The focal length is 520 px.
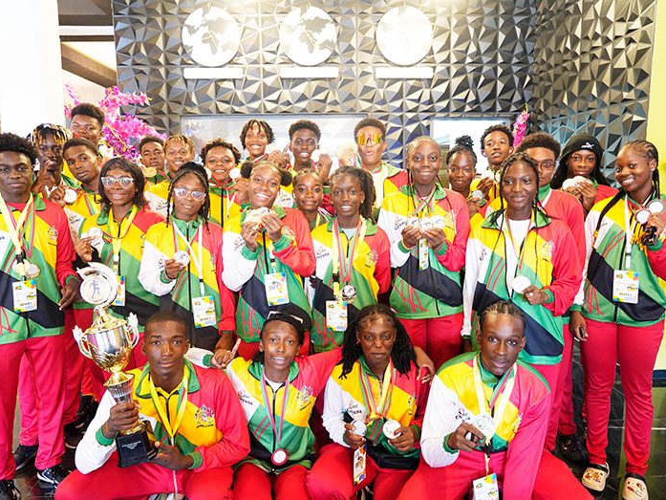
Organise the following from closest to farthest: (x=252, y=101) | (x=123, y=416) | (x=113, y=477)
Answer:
(x=123, y=416)
(x=113, y=477)
(x=252, y=101)

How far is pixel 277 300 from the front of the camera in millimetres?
3053

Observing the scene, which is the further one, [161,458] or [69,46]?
[69,46]

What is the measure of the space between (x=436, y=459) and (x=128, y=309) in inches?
81.4

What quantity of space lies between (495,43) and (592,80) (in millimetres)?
2205

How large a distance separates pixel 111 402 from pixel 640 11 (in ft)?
17.9

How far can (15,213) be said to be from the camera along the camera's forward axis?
2.96m

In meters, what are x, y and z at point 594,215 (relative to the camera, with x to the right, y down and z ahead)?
(1.66, -0.22, 3.30)

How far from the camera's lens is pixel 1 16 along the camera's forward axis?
4.98 meters

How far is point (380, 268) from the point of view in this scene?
3.32 metres

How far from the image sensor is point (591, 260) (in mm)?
3278

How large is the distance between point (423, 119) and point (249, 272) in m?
5.59

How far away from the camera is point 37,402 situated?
3.41 meters

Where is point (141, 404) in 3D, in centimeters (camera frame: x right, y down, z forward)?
(-95, 77, 256)

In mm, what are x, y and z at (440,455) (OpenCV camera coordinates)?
(518, 984, 2492)

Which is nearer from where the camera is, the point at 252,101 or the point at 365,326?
the point at 365,326

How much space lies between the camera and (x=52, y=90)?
5.21 meters

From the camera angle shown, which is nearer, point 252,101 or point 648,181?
point 648,181

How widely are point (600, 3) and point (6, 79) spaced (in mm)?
6289

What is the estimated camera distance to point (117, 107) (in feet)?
20.1

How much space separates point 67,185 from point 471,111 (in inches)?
235

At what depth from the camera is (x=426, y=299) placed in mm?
3221

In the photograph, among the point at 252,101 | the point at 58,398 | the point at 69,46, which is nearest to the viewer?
the point at 58,398
